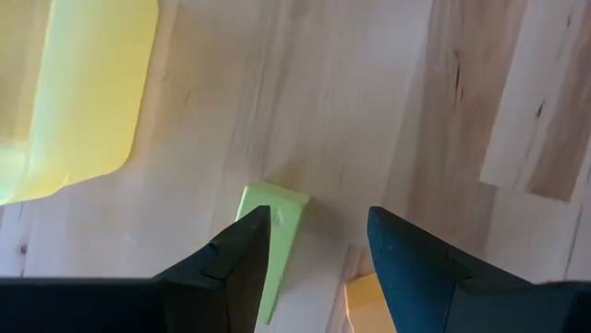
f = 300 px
Q1. The yellow bin seen at (77,42) is the target. How far do I shift sideways and vertically to align?
(A) left: 9.6 cm, down: 6.2 cm
(B) right: 9.6 cm, down: 6.2 cm
(C) right: 9.6 cm, up: 6.2 cm
(D) left: 9.6 cm, up: 6.2 cm
A1. D

Q2. Is the green block seen at (263,194) inside 2 cm of the manipulator's finger tips?
(A) No
(B) Yes
A2. A

Q3. How far to go forward till I'm level with the yellow bin seen at (77,42)?
(A) 5.0 cm
(B) 2.8 cm
A3. B

